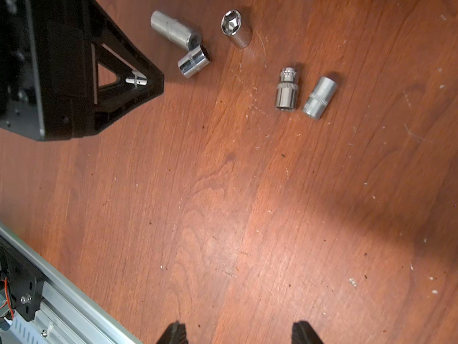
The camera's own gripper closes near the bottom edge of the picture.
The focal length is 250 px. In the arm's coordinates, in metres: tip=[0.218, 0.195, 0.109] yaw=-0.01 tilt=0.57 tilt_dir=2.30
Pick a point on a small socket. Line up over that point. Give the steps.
Small socket: pixel (233, 26)
Where the gripper would land: (296, 263)
Offset right in the image ≈ -0.046 m
Offset up in the image ≈ 0.164 m
Image right, in the arm's axes = (cos(yaw), sin(yaw)) = (cos(-0.01), sin(-0.01)) = (1.000, -0.010)
Image up, in the arm's axes = (-sin(yaw), cos(yaw)) = (0.010, 1.000)
Move = offset right × image right + offset up × image up = -0.046 × (1.000, -0.010) + 0.164 × (0.010, 1.000) = (-0.044, 0.164) m
Target = tip + move = (0.218, 0.195) + (-0.044, 0.164) = (0.174, 0.359) m
Distance to move = √((-0.044)² + 0.164²) = 0.170 m
Lined up before the move (within 0.02 m)? 0.170 ≥ 0.02, so no
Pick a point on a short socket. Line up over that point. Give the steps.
Short socket: pixel (326, 86)
Where the gripper would land: (296, 263)
Offset right in the image ≈ 0.020 m
Offset up in the image ≈ 0.116 m
Image right, in the arm's axes = (cos(yaw), sin(yaw)) = (cos(-0.01), sin(-0.01)) = (1.000, -0.010)
Image up, in the arm's axes = (-sin(yaw), cos(yaw)) = (0.010, 1.000)
Move = offset right × image right + offset up × image up = 0.020 × (1.000, -0.010) + 0.116 × (0.010, 1.000) = (0.021, 0.116) m
Target = tip + move = (0.218, 0.195) + (0.021, 0.116) = (0.239, 0.311) m
Distance to move = √(0.021² + 0.116²) = 0.118 m
Lined up before the move (within 0.02 m)? 0.118 ≥ 0.02, so no
